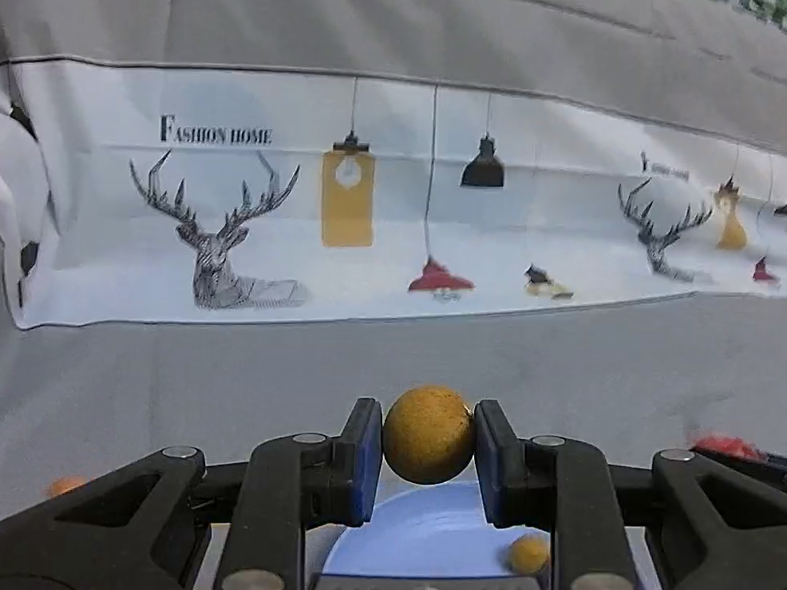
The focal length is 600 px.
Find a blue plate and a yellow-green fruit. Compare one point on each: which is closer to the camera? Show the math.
Blue plate: pixel (433, 531), depth ≈ 36.0 cm
Yellow-green fruit: pixel (429, 433), depth ≈ 13.7 cm
Comparison: 13.7 < 36.0
Closer: yellow-green fruit
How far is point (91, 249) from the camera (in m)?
0.554
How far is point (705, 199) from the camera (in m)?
0.859
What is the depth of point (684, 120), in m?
0.819
